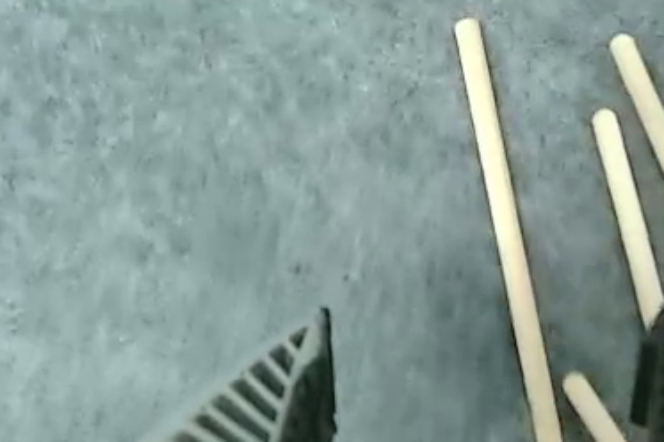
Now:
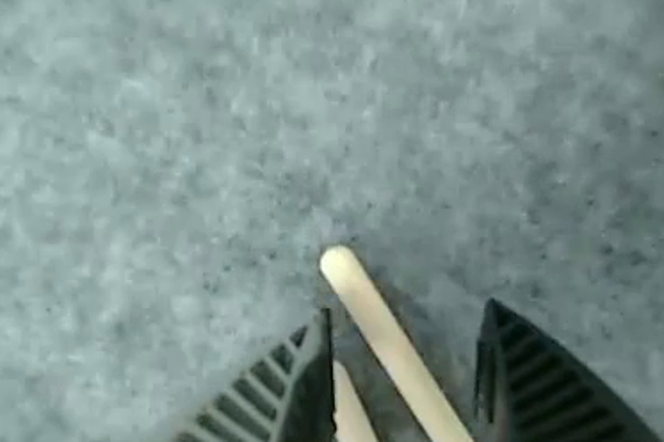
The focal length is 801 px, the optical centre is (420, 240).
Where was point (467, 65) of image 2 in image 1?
out of view
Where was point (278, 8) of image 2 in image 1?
out of view
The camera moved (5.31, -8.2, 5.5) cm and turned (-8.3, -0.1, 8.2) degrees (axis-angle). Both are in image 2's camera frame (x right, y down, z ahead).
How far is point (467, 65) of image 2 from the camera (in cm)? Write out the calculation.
Same point in image 1: out of view, so can't triangulate
Estimated depth ≈ 13.5 cm
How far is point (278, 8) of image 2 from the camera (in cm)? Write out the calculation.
Same point in image 1: out of view, so can't triangulate
Estimated depth ≈ 13.0 cm
